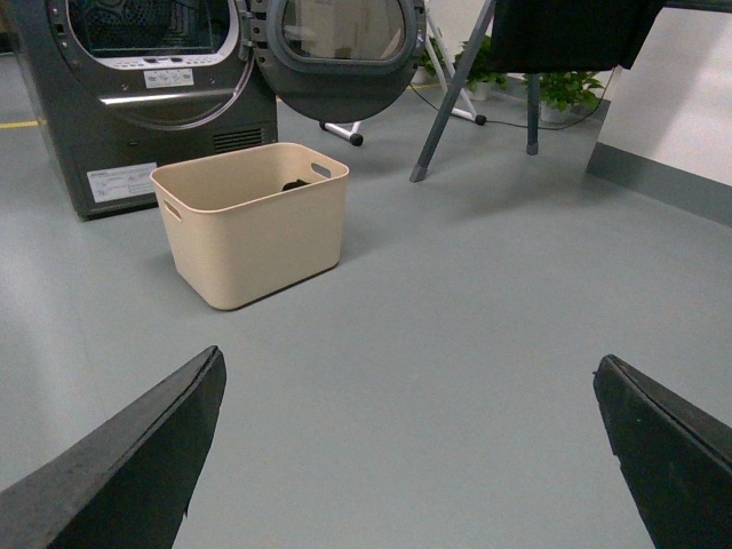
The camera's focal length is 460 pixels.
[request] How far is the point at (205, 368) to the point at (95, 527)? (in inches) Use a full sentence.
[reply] The point at (95, 527) lies at a distance from the point at (205, 368) of about 1.3 in.
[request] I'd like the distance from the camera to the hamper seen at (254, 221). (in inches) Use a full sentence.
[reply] From where the picture was taken, the hamper seen at (254, 221) is about 35.2 in away.
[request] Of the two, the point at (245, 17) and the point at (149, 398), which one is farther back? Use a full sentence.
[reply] Comparing the point at (245, 17) with the point at (149, 398), the object at greater depth is the point at (245, 17).
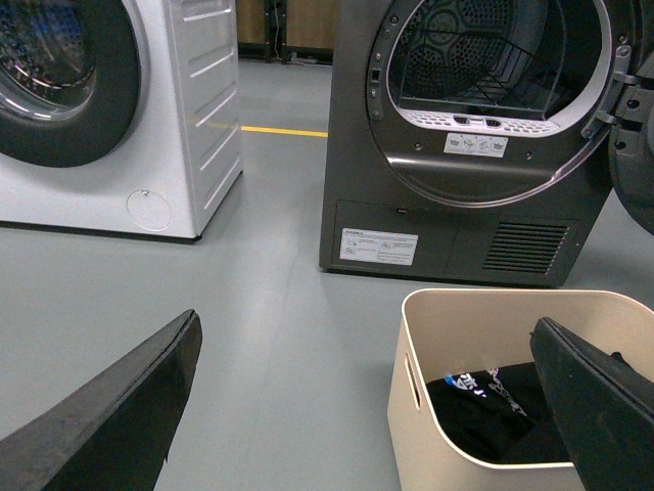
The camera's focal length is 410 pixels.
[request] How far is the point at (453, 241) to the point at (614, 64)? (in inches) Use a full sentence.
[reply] The point at (614, 64) lies at a distance from the point at (453, 241) of about 17.2 in.
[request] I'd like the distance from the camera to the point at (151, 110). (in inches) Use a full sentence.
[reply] From where the picture was taken, the point at (151, 110) is about 34.7 in away.
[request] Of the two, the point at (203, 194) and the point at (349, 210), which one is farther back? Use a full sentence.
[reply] Comparing the point at (203, 194) with the point at (349, 210), the object at greater depth is the point at (203, 194).
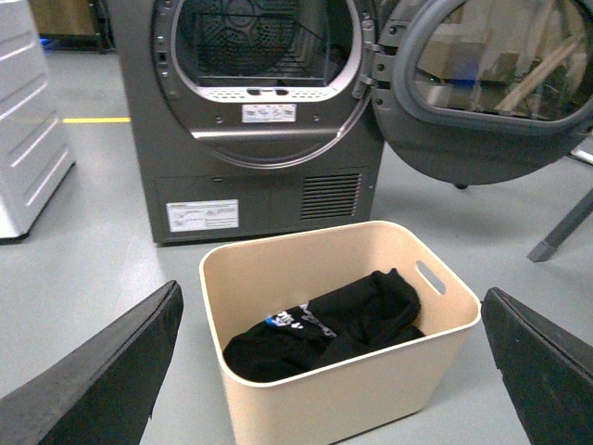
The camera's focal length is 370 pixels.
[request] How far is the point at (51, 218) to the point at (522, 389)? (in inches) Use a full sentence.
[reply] The point at (522, 389) lies at a distance from the point at (51, 218) of about 48.6 in.
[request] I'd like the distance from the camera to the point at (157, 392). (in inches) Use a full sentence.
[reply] From where the picture was taken, the point at (157, 392) is about 3.4 in away.
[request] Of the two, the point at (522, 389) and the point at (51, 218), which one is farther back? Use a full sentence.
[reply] Comparing the point at (522, 389) with the point at (51, 218), the object at greater depth is the point at (51, 218).
